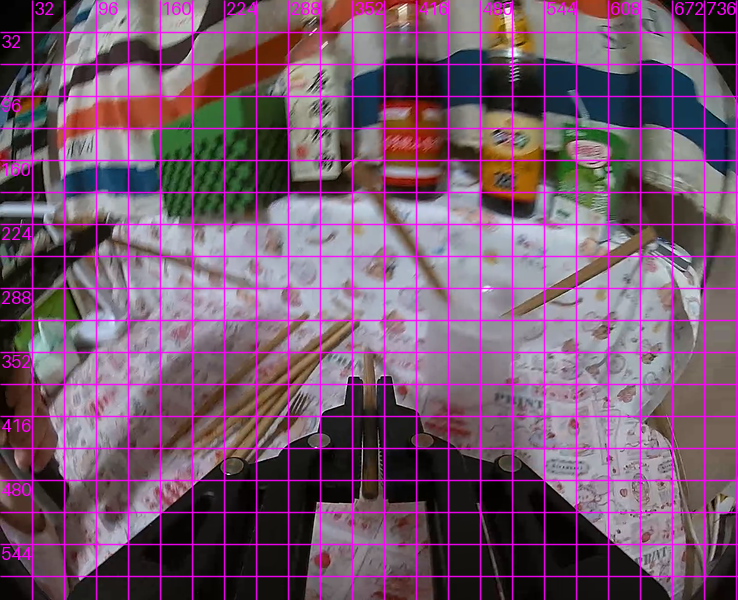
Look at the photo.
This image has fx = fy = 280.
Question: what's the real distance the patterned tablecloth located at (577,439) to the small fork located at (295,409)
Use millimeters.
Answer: 261

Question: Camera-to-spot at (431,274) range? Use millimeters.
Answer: 200

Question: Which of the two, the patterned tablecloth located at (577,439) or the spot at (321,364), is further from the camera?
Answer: spot at (321,364)

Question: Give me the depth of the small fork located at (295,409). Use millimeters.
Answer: 237

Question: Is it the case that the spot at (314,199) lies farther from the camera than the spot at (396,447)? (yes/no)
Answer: yes

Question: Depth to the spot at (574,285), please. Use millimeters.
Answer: 131

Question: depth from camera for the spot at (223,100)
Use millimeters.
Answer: 196

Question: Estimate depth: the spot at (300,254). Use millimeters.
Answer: 310

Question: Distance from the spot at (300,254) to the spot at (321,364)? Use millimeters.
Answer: 125

